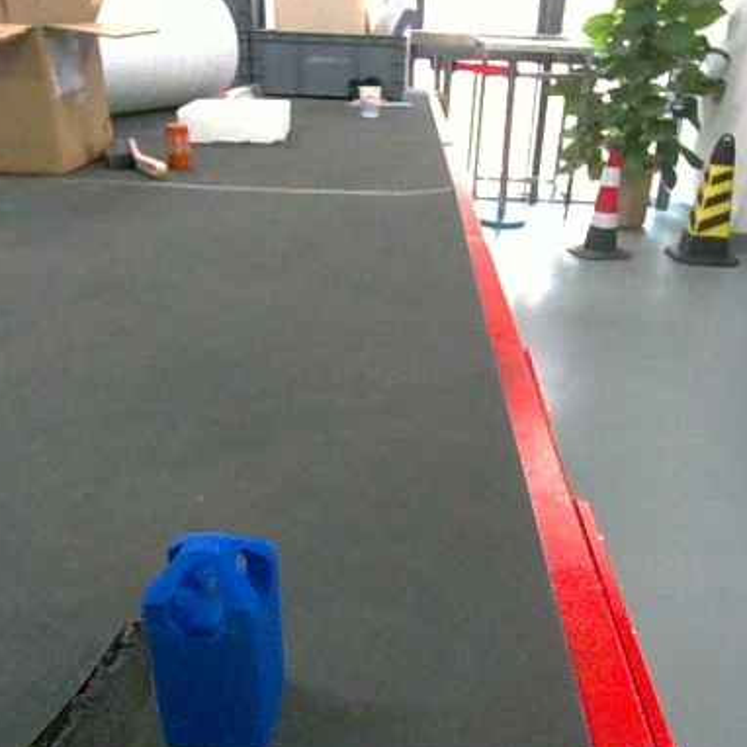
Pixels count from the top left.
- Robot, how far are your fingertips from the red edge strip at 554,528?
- The gap is 16.3 in.
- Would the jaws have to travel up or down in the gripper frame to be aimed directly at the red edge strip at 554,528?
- Go down.
